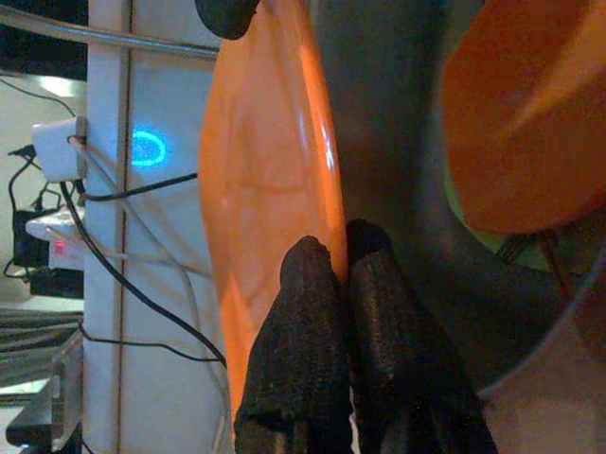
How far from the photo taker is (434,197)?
416 millimetres

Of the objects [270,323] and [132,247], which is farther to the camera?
[132,247]

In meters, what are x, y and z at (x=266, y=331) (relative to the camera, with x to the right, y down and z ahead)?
(-0.007, 0.018, 0.068)

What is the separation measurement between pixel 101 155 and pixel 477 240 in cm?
42.2

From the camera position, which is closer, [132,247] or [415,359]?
[415,359]

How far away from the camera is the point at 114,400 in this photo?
0.49 metres

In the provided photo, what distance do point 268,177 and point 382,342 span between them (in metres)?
0.12

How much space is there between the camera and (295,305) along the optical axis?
2.72 inches

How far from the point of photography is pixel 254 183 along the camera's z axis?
193 millimetres

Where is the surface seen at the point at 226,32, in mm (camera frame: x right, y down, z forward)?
(-25, -63, 119)

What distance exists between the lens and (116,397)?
49.1cm

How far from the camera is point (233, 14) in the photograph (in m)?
0.11

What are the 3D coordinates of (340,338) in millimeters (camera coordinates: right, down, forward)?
(6, 19, 65)

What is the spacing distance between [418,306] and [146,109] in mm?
475

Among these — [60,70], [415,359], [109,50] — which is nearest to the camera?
[415,359]

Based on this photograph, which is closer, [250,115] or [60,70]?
[250,115]

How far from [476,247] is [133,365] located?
0.44m

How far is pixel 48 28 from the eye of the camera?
14.98 inches

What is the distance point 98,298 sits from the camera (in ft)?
1.50

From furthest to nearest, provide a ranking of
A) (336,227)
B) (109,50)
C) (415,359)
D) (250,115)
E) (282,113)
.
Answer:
1. (109,50)
2. (250,115)
3. (282,113)
4. (336,227)
5. (415,359)

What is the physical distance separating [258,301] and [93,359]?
1.208ft

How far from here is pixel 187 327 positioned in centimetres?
43.6

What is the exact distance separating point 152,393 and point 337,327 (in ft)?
1.72
